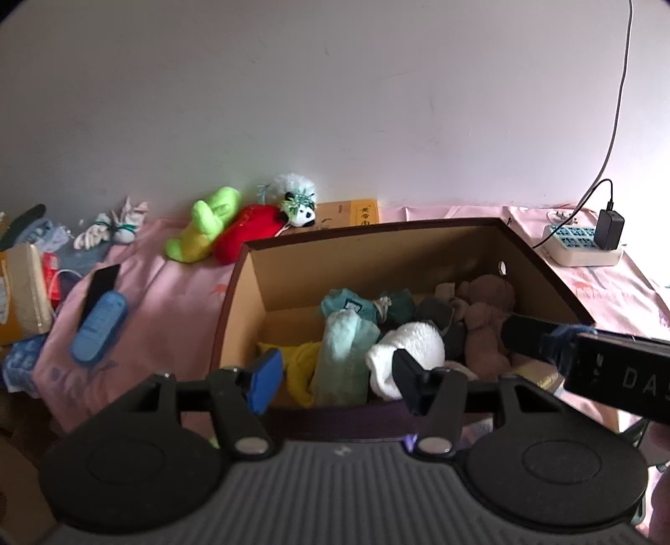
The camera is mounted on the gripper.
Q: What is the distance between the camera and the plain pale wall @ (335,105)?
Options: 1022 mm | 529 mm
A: 529 mm
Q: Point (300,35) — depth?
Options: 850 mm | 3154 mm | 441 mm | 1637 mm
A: 441 mm
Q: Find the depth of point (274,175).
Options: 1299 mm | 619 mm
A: 619 mm
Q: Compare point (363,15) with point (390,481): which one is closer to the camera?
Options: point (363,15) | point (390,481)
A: point (390,481)
